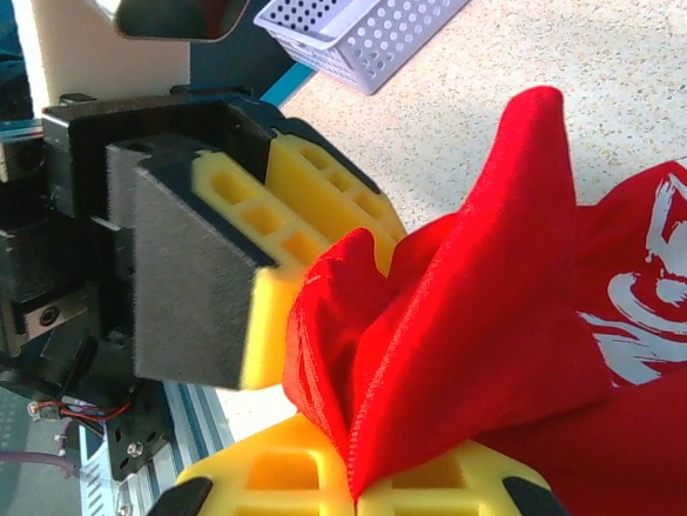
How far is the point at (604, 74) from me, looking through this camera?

Around 36.9 cm

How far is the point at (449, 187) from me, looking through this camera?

Around 39.6 cm

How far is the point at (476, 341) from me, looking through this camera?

Around 7.9 cm

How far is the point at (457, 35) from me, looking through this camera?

Around 50.7 cm

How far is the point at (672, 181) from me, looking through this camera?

Around 26.2 cm

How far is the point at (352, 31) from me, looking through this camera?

Around 47.7 cm

